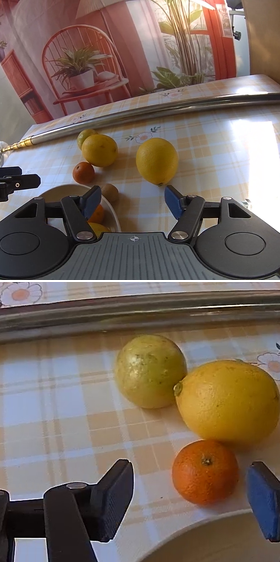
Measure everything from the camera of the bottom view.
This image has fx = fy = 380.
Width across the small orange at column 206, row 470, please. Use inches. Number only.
1.5

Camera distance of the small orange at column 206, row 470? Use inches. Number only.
7.7

